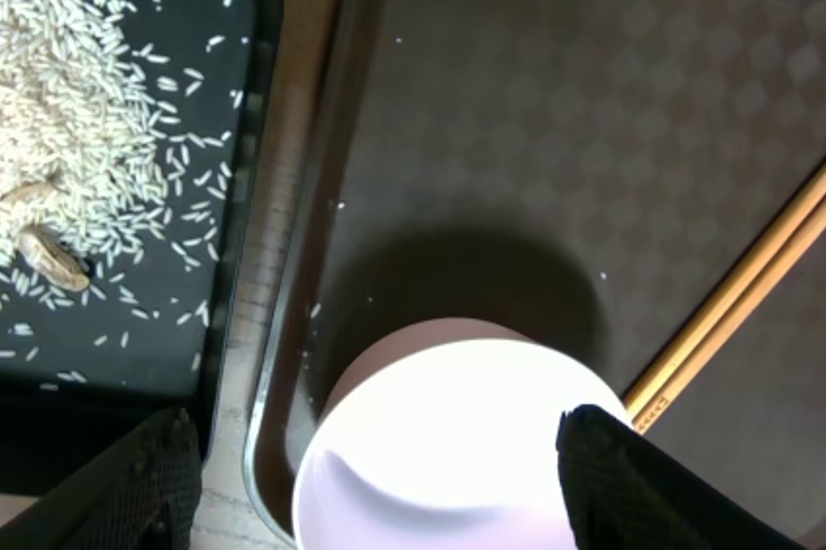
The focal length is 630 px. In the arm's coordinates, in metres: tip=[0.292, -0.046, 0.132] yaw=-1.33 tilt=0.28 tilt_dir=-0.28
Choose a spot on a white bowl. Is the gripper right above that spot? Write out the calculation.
White bowl: pixel (428, 481)
Where the gripper would land: (318, 229)
Gap right in the picture ≈ 0.044 m
Gap up in the picture ≈ -0.107 m
Picture right, in the arm's axes = (cos(yaw), sin(yaw)) = (cos(-1.33), sin(-1.33)) = (0.238, -0.971)
Picture up, in the arm's axes = (-sin(yaw), cos(yaw)) = (0.971, 0.238)
Move = gap right × picture right + gap up × picture up = 0.044 × (0.238, -0.971) + (-0.107) × (0.971, 0.238) = (-0.093, -0.068) m
Target = tip + move = (0.292, -0.046) + (-0.093, -0.068) = (0.199, -0.114) m
Distance to move = √((-0.093)² + (-0.068)²) = 0.115 m
Lined up (within 0.02 m)? 0.115 ≥ 0.02, so no
